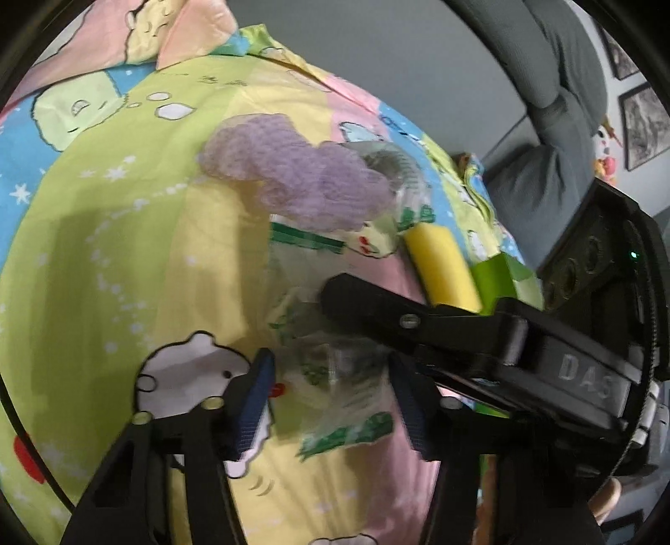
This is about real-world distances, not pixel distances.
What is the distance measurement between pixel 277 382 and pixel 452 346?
0.096 m

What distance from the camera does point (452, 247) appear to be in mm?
226

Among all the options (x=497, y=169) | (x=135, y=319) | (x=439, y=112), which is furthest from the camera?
(x=497, y=169)

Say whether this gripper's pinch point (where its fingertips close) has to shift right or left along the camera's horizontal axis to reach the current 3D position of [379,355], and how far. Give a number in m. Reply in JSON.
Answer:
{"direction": "right", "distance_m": 0.023}

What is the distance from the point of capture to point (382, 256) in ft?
0.701

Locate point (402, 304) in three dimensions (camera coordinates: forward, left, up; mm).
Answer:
(82, -23, -6)

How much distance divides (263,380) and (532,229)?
75.1 cm

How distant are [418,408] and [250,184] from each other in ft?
0.547

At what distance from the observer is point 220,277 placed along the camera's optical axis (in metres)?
0.129

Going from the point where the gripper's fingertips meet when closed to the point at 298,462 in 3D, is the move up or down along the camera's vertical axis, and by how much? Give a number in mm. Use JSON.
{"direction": "down", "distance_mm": 58}

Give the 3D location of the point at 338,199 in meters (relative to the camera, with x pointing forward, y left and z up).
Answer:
(0.148, -0.004, 0.052)

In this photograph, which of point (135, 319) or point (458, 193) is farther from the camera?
point (458, 193)

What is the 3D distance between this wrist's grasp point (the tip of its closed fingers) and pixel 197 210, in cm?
11.3

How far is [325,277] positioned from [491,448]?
4.00 inches

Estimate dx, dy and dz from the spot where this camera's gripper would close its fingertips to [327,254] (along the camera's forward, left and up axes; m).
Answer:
(0.006, 0.002, 0.052)

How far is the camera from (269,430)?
112 millimetres

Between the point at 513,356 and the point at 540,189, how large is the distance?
0.712m

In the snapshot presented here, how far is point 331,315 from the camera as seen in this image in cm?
9.7

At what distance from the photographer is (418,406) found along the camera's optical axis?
0.251 feet

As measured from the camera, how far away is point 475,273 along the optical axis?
0.773ft

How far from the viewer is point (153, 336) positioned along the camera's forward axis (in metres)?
0.098

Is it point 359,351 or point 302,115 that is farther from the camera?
point 302,115

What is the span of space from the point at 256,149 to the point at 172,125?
9.4 centimetres

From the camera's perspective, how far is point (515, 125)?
18.33 inches

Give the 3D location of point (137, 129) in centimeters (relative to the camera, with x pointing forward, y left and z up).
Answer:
(12.6, 14.8, 12.0)

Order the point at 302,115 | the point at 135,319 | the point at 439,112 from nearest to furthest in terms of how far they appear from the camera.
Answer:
the point at 135,319, the point at 302,115, the point at 439,112

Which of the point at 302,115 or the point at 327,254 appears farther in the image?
the point at 302,115
